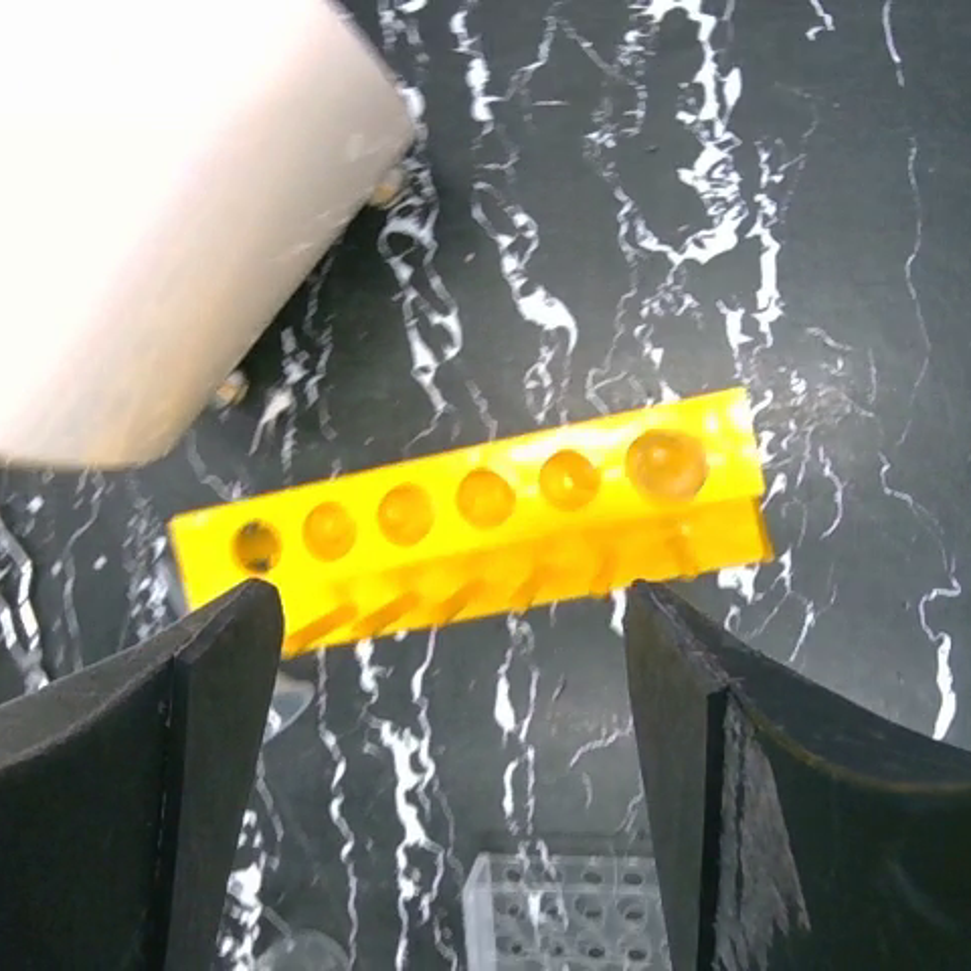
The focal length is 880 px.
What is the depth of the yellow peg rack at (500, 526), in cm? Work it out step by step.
Physical size ≈ 22.6 cm
Opposite edges: (186, 590), (761, 472)
Size in the image = √((761 - 186)² + (590 - 472)²) = 587 px
Distance = focal length · physical size / size in the image = 880 · 22.6 / 587 = 33.9 cm
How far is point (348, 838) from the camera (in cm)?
44.6
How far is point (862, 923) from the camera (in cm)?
6.0
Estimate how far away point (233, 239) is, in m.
0.27
